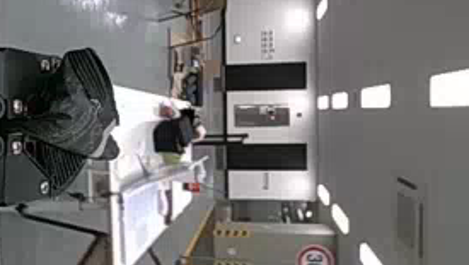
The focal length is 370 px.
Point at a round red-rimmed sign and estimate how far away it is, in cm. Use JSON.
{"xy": [316, 259], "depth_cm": 491.5}
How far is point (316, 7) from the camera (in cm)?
815.1
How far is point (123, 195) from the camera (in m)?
1.150
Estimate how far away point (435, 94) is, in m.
3.283
